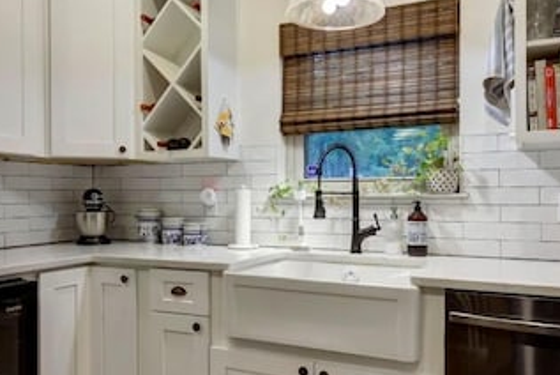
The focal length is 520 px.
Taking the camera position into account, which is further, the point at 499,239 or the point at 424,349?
the point at 499,239

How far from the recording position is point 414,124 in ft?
8.15

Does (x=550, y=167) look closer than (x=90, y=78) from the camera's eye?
Yes

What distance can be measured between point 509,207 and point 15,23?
2.42 metres

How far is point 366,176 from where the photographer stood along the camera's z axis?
2607mm

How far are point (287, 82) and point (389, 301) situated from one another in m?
1.40

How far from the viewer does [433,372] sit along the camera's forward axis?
1783mm

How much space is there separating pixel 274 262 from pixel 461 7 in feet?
4.73

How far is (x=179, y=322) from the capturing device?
2.22 meters

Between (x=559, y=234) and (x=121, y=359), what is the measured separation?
1.98 m

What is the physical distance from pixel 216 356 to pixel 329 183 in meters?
1.03

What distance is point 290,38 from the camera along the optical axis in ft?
9.01

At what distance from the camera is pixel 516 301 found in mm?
1639

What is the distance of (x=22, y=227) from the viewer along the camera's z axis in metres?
2.85

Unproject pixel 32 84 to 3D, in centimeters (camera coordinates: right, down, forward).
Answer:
(-122, -51, 257)

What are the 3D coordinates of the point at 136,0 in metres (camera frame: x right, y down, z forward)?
(-0.76, -0.99, 2.78)

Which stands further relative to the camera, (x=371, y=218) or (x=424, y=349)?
(x=371, y=218)

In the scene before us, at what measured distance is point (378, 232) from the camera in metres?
2.51

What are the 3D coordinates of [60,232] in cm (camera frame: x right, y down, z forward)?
(-132, 27, 309)

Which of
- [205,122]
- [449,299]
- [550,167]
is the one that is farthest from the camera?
[205,122]

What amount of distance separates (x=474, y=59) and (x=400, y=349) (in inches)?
53.3

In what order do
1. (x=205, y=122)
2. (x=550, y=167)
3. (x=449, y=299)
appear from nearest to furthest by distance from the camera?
(x=449, y=299)
(x=550, y=167)
(x=205, y=122)

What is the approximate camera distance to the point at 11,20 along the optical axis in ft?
8.05
